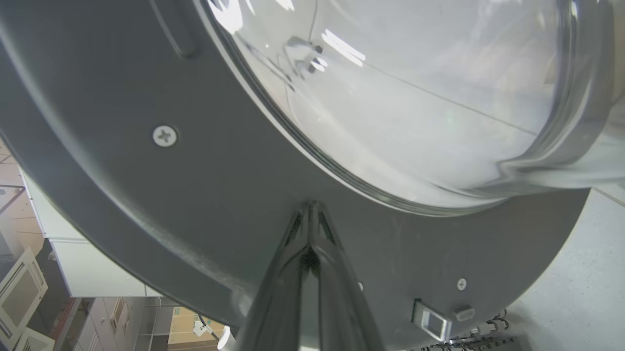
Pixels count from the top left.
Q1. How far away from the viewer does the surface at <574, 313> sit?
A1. Looks like 37.0 cm.

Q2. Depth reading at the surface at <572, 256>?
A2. It's roughly 39.5 cm from the lens.

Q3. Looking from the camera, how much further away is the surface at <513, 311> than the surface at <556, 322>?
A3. Something like 6.5 cm.

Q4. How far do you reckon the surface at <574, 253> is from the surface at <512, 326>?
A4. 17.8 cm or so.

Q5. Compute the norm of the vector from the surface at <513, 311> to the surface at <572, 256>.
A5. Roughly 15.0 cm.

